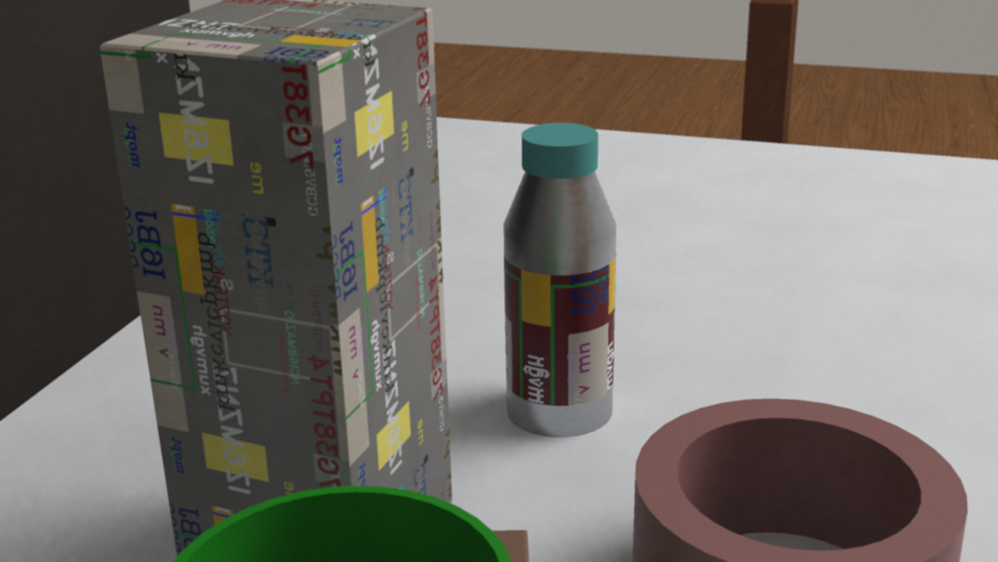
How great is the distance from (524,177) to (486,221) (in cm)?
25.0

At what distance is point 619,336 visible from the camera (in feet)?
1.97

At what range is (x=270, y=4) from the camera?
394 mm

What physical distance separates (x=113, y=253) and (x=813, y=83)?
376.0cm

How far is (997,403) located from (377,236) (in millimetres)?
305

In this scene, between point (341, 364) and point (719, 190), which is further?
point (719, 190)

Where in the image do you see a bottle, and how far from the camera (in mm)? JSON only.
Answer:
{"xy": [560, 286], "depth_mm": 488}

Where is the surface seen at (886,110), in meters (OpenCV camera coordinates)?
(1.251, -0.550, 4.036)

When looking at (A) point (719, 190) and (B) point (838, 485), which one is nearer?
(B) point (838, 485)

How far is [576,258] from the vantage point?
0.48 meters

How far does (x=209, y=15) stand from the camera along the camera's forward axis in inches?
14.99

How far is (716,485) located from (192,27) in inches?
9.18

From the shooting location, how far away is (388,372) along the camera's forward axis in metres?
0.39

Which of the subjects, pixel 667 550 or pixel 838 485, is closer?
pixel 667 550

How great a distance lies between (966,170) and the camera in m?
0.81

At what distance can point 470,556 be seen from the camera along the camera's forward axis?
1.066 ft

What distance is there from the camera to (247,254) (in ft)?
1.18

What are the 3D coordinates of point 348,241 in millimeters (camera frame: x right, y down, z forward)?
(-43, -11, 355)
